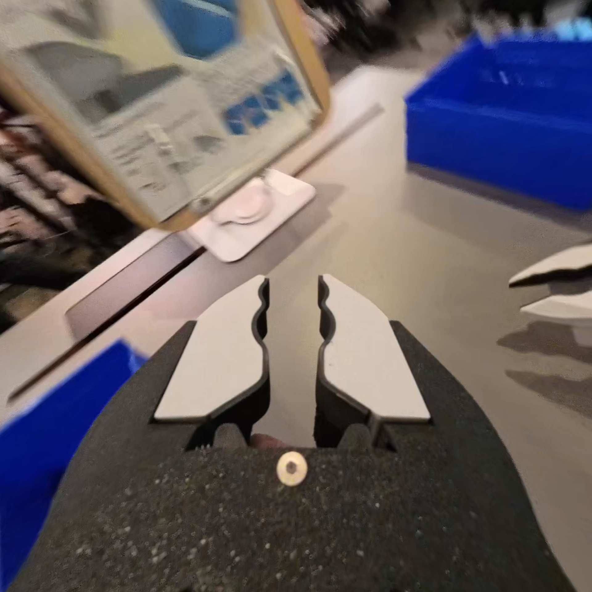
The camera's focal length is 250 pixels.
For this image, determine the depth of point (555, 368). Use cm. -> 25.0
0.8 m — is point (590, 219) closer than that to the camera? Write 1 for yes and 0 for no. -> 1
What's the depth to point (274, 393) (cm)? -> 30.2
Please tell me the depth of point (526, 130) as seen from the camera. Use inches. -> 11.9
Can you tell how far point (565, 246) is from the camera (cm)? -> 31.1
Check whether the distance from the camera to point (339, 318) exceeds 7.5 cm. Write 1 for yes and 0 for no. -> 1
